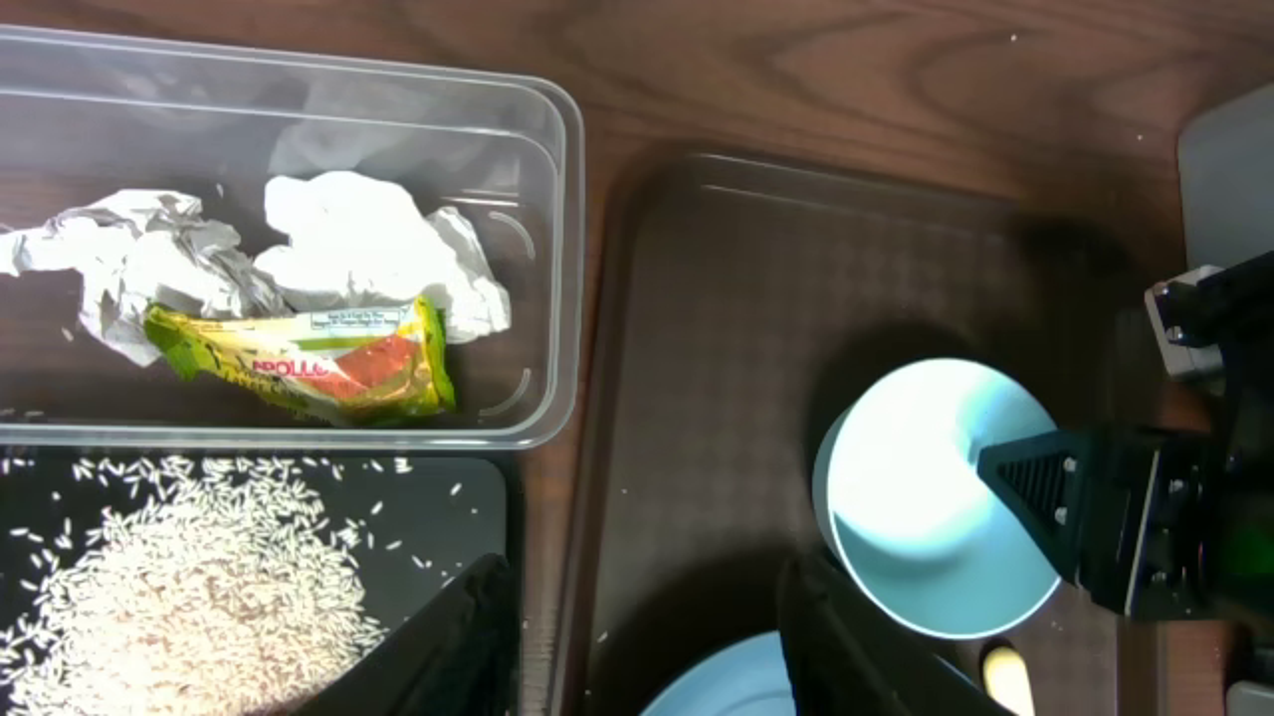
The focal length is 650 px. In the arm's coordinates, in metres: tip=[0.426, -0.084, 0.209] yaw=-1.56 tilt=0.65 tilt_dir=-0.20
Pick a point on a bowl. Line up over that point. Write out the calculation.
Bowl: pixel (926, 537)
Going straight down, the gripper lands at: (566, 507)
Error right in the picture ≈ 0.179 m
Error up in the picture ≈ -0.014 m
Picture right, in the arm's axes = (cos(yaw), sin(yaw)) = (cos(-1.56), sin(-1.56)) = (0.011, -1.000)
Picture up, in the arm's axes = (-sin(yaw), cos(yaw)) = (1.000, 0.011)
Move = error right × picture right + error up × picture up = 0.179 × (0.011, -1.000) + (-0.014) × (1.000, 0.011) = (-0.012, -0.179) m
New position = tip + move = (0.426, -0.084) + (-0.012, -0.179) = (0.414, -0.263) m
Length of the move = √((-0.012)² + (-0.179)²) = 0.179 m
Already lined up (within 0.02 m)? 0.179 ≥ 0.02, so no
